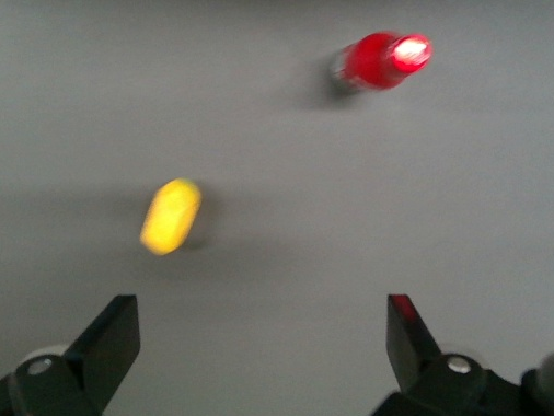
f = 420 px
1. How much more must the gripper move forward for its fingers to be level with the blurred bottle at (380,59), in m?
0.183 meters
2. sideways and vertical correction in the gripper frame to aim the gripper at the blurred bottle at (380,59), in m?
right: 0.082 meters; up: 0.106 meters
